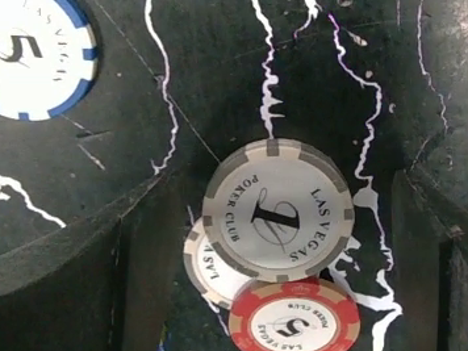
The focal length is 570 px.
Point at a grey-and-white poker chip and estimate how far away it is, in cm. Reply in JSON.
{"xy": [278, 203], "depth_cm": 14.9}
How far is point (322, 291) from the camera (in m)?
0.164
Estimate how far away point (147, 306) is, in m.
0.115
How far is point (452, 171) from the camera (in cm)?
15.3
